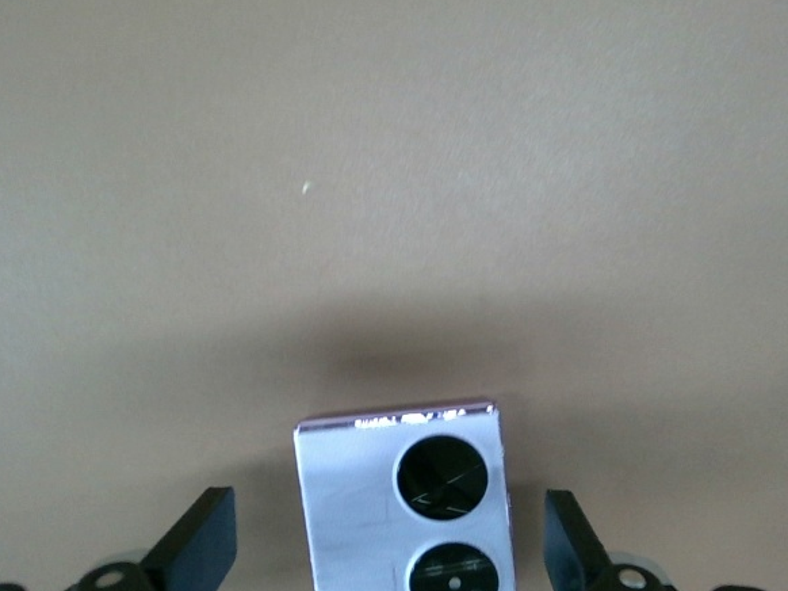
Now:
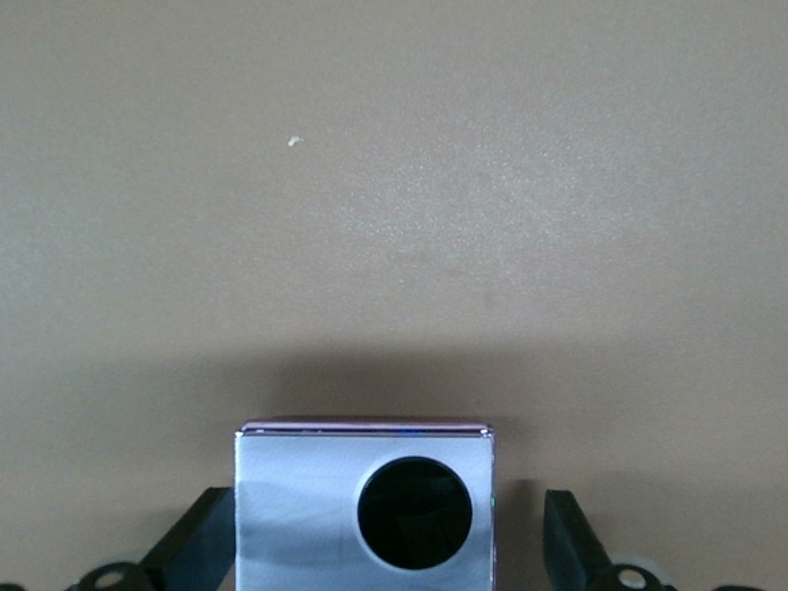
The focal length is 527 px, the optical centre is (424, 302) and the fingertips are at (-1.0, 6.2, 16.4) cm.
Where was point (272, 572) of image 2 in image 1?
[337, 534]
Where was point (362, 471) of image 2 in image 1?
[397, 450]
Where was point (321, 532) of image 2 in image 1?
[371, 499]
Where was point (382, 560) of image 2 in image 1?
[420, 516]
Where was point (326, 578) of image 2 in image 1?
[379, 534]
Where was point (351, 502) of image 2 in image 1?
[391, 474]
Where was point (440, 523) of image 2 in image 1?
[463, 484]
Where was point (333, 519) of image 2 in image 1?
[379, 489]
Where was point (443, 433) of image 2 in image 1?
[457, 413]
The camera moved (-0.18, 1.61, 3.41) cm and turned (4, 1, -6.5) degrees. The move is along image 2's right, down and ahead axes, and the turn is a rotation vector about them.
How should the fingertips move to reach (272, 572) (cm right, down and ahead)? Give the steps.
Same point in image 1: (337, 534)
Lens distortion: small
Corrected for the turn = (337, 534) rotated by (-4, -1, 6.5) degrees = (296, 568)
Parallax in x = 296 - 272 = 24 px
Pixels from centre = 296 - 424 = -128 px
Depth = (focal length × move right - pixels from centre × move ahead) / parallax = (527 × (-0.18) - (-128) × 3.41) / 24 = (-94.86 - (-436.48)) / 24 = 341.62 / 24 = 14.2 cm
Right of the camera = (x - centre x) × depth / focal length = (272 - 424) × 14.2 / 527 = -4.1 cm
Down from the camera = (y - centre y) × depth / focal length = (572 - 302) × 14.2 / 527 = 7.3 cm
From the fingertips = (right, down, depth) - fingertips = (-4.1, 7.3, 14.2) - (-1.0, 6.2, 16.4) = (-3.1, 1.1, -2.2) cm
Between the fingers? maybe
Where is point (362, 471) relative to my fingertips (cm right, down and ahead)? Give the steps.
Same point in image 1: (397, 450)
Lens distortion: small
Corrected for the turn = (397, 450) rotated by (-4, -1, 6.5) degrees = (368, 486)
Parallax in y = 486 - 471 = 15 px
Pixels from centre = 486 - 302 = 184 px
Depth = (focal length × move down - pixels from centre × move ahead) / parallax = (527 × 1.61 - 184 × 3.41) / 15 = (848.47 - 627.44) / 15 = 221.03 / 15 = 14.7 cm
Right of the camera = (x - centre x) × depth / focal length = (362 - 424) × 14.7 / 527 = -1.7 cm
Down from the camera = (y - centre y) × depth / focal length = (471 - 302) × 14.7 / 527 = 4.7 cm
From the fingertips = (right, down, depth) - fingertips = (-1.7, 4.7, 14.7) - (-1.0, 6.2, 16.4) = (-0.7, -1.5, -1.7) cm
Between the fingers? maybe
